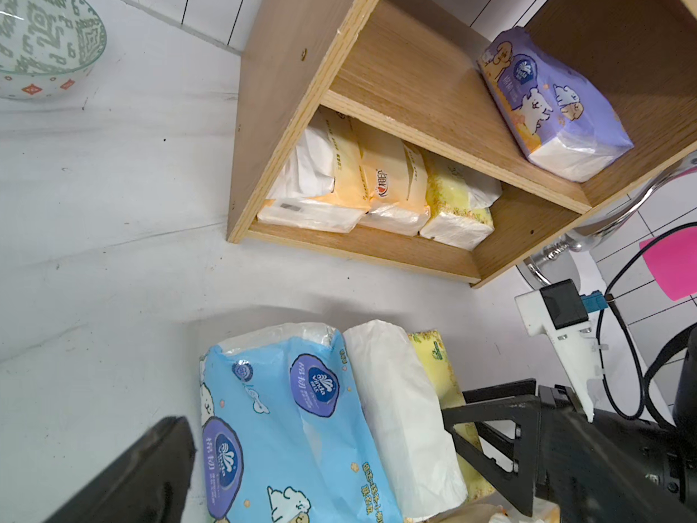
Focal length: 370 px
How far should you strafe to line up with the light blue pack @ <297, 485>? Report lengths in cm. Number only. Use signs: + is left.

3.3

in the cam frame, jaws up or down toward the light blue pack @ <297, 485>

down

How far is the light blue pack @ <297, 485> from me, looking through this camera? Report lengths in cm. Number only.

20.5

Estimate the straight-line distance from the gripper tips to the patterned bowl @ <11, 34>. Report lengths in cm. Number only.

39.8

